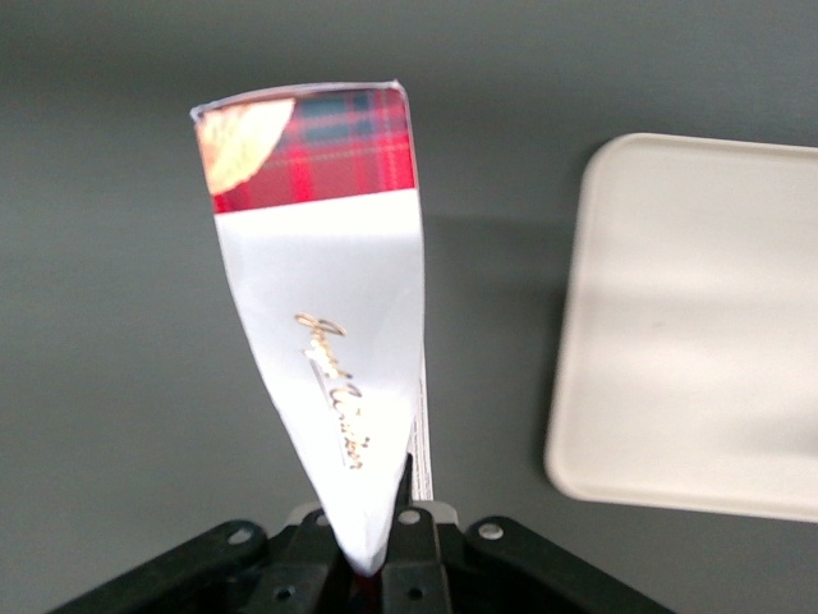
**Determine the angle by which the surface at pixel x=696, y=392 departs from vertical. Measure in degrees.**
89 deg

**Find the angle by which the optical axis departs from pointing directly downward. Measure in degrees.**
10 deg

